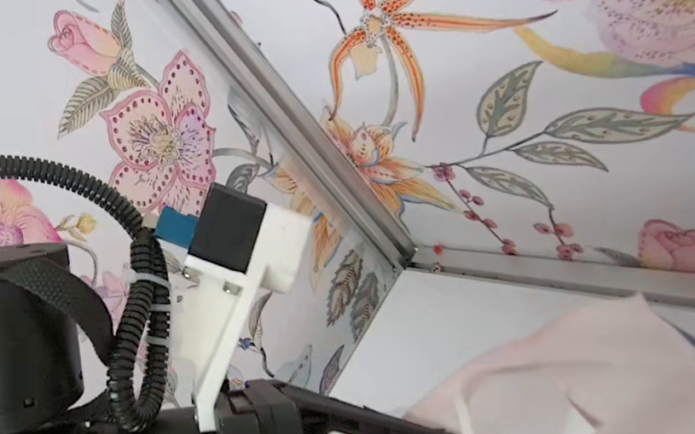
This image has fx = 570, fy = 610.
Q: Find the depth of point (462, 0).
A. 8.5 inches
B. 1.8 inches
C. 18.6 inches
D. 3.9 inches
A: C
Q: Distance of point (43, 48) from the lens?
A. 37.2 inches
B. 5.0 inches
C. 9.7 inches
D. 19.0 inches
A: D
Q: Checking: how far is point (107, 66) from my camera right now?
A. 31.7 inches
B. 20.8 inches
A: B
Q: How much farther into the scene does point (62, 102) lie than point (72, 355)?
A. 37.7 inches
B. 21.3 inches
C. 12.0 inches
A: C
Q: Distance from point (66, 115) to point (43, 48)?
A. 2.4 inches
B. 1.6 inches
C. 1.1 inches
D. 0.7 inches
A: A
Q: quick q: point (66, 115) under 40 inches from the cam?
A. No
B. Yes
A: B
